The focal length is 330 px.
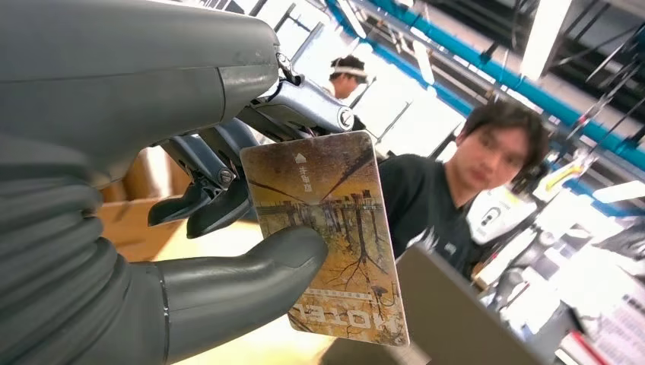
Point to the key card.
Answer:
(329, 236)

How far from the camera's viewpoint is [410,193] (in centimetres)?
77.5

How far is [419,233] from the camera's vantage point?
0.783 m
